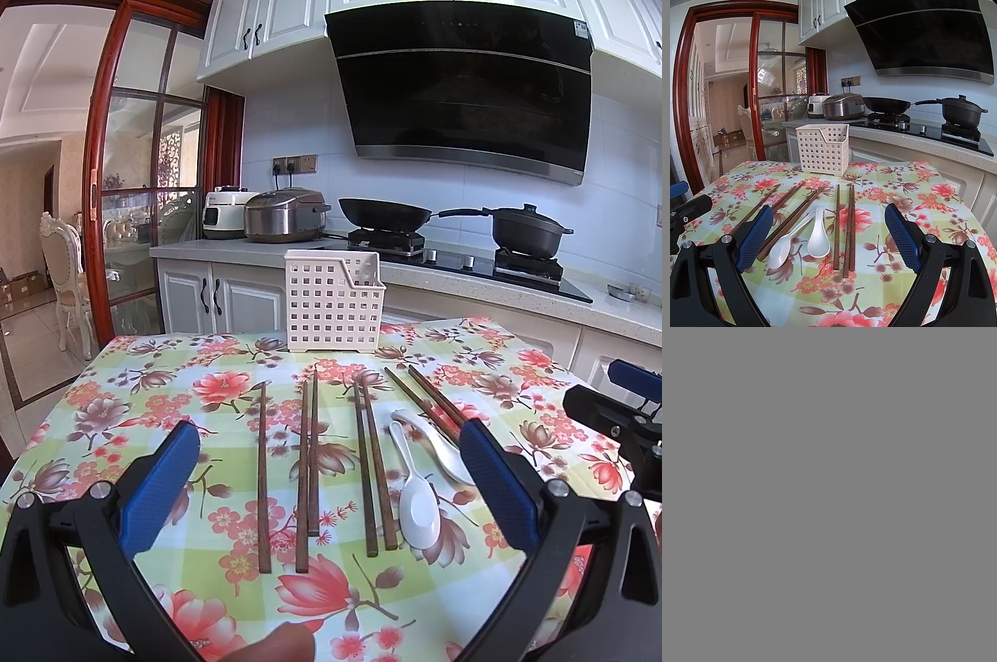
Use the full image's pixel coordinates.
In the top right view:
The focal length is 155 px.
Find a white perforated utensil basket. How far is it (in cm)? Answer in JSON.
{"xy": [822, 151], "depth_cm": 45.4}
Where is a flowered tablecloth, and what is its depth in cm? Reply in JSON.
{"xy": [917, 201], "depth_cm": 32.0}
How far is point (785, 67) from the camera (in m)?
1.376
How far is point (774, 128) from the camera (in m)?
1.520
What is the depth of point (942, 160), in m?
0.445
